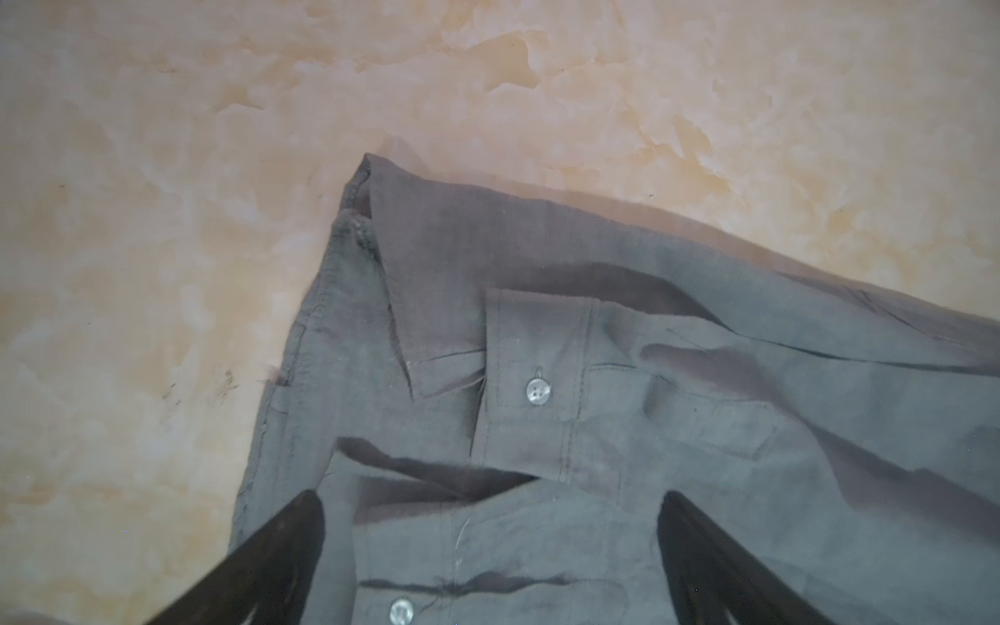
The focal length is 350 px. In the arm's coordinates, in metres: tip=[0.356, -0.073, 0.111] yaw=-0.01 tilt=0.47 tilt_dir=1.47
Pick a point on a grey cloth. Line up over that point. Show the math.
Grey cloth: pixel (800, 400)
Where the gripper would land: (475, 421)
Gap right in the image: about 0.181 m
Gap up in the image: about 0.007 m
Image right, in the arm's axes = (cos(yaw), sin(yaw)) = (cos(-0.01), sin(-0.01)) = (1.000, -0.010)
Image up, in the arm's axes = (-sin(yaw), cos(yaw)) = (0.010, 1.000)
Move = gap right * image right + gap up * image up = 0.181 * (1.000, -0.010) + 0.007 * (0.010, 1.000) = (0.181, 0.005) m
Target = tip + move = (0.356, -0.073) + (0.181, 0.005) = (0.537, -0.068) m
Distance to move = sqrt(0.181^2 + 0.005^2) = 0.181 m
Lined up before the move (within 0.02 m)? 0.181 >= 0.02, so no
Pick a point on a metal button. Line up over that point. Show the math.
Metal button: pixel (539, 389)
Where the gripper would land: (475, 421)
Gap right in the image: about 0.031 m
Gap up in the image: about 0.016 m
Image right, in the arm's axes = (cos(yaw), sin(yaw)) = (cos(-0.01), sin(-0.01)) = (1.000, -0.010)
Image up, in the arm's axes = (-sin(yaw), cos(yaw)) = (0.010, 1.000)
Move = gap right * image right + gap up * image up = 0.031 * (1.000, -0.010) + 0.016 * (0.010, 1.000) = (0.031, 0.016) m
Target = tip + move = (0.356, -0.073) + (0.031, 0.016) = (0.387, -0.057) m
Distance to move = sqrt(0.031^2 + 0.016^2) = 0.035 m
Lined up before the move (within 0.02 m)? 0.035 >= 0.02, so no
